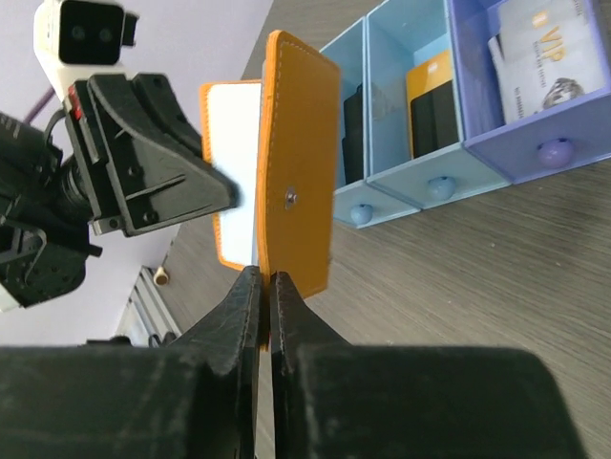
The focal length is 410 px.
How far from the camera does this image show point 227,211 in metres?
0.225

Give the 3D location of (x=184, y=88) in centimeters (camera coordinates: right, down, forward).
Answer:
(-21.3, -24.8, 71.1)

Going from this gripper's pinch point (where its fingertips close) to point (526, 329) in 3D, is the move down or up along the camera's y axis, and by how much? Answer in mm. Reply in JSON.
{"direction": "down", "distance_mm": 49}

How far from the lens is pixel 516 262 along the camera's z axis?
298 millimetres

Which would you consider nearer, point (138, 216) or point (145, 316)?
point (138, 216)

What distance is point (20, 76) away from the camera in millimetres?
576

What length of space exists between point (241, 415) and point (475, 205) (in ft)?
1.025

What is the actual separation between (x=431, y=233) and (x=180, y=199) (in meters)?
0.213

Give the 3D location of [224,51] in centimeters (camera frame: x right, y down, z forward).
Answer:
(-14.5, -31.9, 72.8)

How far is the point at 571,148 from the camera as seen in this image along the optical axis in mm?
256

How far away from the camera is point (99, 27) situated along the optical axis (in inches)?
10.11

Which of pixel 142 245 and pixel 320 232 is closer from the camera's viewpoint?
pixel 320 232

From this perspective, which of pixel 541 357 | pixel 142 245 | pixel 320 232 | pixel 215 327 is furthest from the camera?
pixel 142 245

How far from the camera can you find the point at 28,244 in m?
0.315

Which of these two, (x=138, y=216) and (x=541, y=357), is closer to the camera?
(x=138, y=216)

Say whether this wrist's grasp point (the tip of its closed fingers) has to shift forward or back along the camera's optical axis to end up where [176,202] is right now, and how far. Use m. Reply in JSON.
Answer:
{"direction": "forward", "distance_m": 0.091}

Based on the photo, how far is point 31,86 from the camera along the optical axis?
58.8 centimetres

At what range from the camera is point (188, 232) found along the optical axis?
2.264 ft

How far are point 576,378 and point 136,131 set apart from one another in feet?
0.973

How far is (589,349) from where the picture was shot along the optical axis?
10.03 inches

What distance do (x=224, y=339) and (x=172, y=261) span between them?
2.182 ft

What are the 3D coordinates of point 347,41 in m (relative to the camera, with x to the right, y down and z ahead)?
(0.039, -0.178, 0.394)

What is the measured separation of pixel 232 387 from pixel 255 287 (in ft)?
0.250

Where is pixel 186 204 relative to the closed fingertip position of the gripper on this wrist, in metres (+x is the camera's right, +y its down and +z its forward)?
(-0.054, -0.032, 0.085)

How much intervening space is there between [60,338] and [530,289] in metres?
0.797

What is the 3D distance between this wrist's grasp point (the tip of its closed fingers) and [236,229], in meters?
0.081

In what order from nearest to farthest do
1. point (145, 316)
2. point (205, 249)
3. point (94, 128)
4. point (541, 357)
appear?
point (94, 128) → point (541, 357) → point (205, 249) → point (145, 316)
